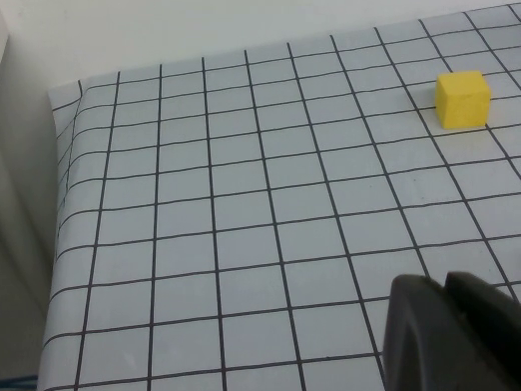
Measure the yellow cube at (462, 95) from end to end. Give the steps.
Actual size ~ 5.1 cm
Edge pixels: (460, 72), (465, 126)
Apparent size = sqrt((465 - 460)**2 + (126 - 72)**2) = 54 px
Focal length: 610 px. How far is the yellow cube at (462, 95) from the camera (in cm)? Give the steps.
Distance = focal length * actual size / apparent size = 610 * 5.1 / 54 = 57.6 cm
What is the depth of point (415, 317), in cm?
9.7
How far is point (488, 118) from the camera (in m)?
0.581
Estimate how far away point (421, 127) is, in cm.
58.7
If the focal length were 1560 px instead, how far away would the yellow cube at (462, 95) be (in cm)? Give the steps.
Distance = focal length * actual size / apparent size = 1560 * 5.1 / 54 = 147.3 cm
